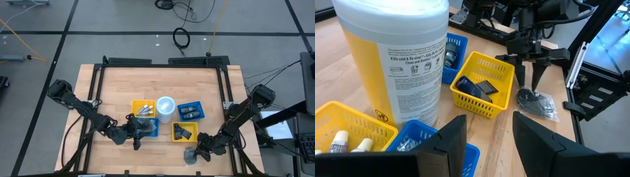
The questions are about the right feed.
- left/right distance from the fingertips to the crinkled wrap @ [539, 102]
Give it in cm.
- right: 15.2 cm
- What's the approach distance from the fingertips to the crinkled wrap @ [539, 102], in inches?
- 10.5 in
